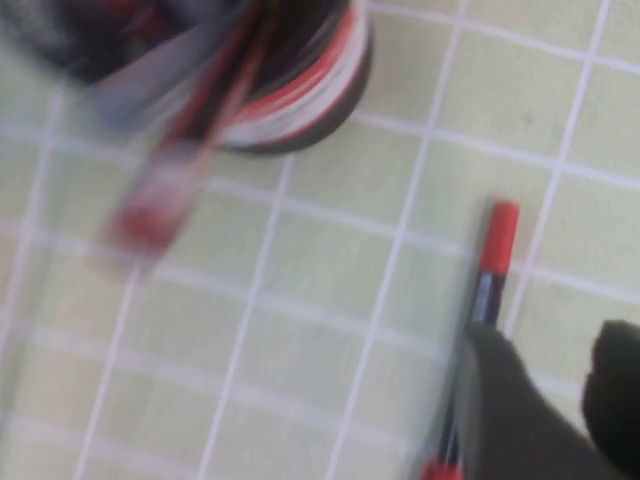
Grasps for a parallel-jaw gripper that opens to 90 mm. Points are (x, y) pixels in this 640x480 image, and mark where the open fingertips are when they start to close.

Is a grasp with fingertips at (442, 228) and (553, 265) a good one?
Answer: Yes

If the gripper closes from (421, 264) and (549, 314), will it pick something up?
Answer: Yes

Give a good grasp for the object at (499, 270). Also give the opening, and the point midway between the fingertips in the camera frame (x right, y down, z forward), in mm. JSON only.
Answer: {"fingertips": [[450, 245], [539, 266]], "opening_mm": 33, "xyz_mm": [67, 4, 223]}

